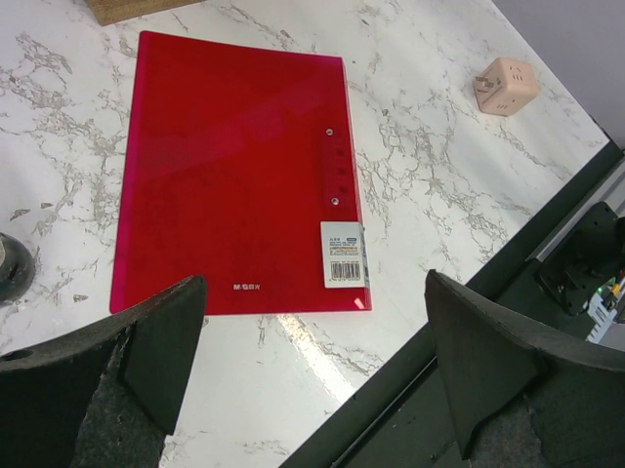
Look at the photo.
Prompt: Is the gripper to the left of the red folder at pixel x=239, y=155 in the image? Yes or no?
Response: no

Prompt: Approach-axis distance from fingertips to the red folder at pixel x=239, y=155, please.
Response: ~244 millimetres

